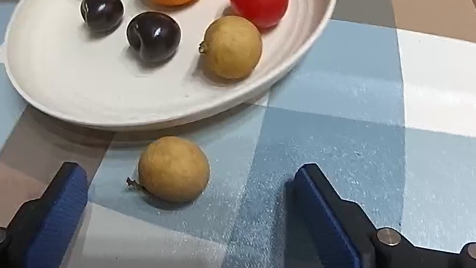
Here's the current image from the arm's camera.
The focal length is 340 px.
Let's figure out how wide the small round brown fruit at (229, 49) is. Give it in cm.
Roughly 3 centimetres.
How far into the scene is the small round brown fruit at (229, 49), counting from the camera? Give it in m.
Close to 0.16 metres.
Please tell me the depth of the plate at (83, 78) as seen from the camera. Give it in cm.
Around 20 centimetres.
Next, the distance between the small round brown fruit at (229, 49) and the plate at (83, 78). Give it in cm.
They're about 9 centimetres apart.
